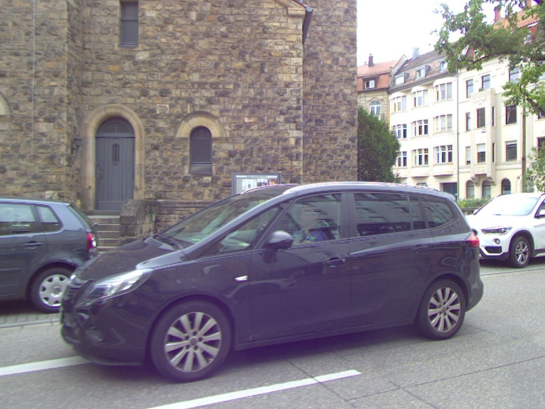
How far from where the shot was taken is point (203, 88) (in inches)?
531

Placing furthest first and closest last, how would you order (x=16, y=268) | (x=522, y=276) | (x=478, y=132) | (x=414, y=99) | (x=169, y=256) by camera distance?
(x=414, y=99) → (x=478, y=132) → (x=522, y=276) → (x=16, y=268) → (x=169, y=256)

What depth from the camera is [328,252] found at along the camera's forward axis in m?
4.22

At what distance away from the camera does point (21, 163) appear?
12.4 metres

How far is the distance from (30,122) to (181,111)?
409 centimetres

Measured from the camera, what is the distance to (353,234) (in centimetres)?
441

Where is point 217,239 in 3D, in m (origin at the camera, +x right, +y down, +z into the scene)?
(-0.46, 0.28, 3.81)

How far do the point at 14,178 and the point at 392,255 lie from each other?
11.4m

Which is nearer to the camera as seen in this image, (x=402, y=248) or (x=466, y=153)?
(x=402, y=248)

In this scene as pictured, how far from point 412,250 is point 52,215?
180 inches

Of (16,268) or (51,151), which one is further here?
(51,151)

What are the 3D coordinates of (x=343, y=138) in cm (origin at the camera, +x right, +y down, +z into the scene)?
(265, -238, 1682)

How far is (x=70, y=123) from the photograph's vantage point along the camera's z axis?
12933 mm

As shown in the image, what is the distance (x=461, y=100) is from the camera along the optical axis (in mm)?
50480

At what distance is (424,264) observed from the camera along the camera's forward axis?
15.4 feet

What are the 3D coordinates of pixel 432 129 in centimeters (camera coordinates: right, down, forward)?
(1925, -872, 5390)

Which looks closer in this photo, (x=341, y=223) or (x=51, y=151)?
(x=341, y=223)

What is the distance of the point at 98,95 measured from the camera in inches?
530

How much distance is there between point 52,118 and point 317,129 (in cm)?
887

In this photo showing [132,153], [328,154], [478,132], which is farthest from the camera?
[478,132]

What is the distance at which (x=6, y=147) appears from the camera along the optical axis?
1237cm

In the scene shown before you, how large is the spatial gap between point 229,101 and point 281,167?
2461mm

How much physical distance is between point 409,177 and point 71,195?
50.8 m
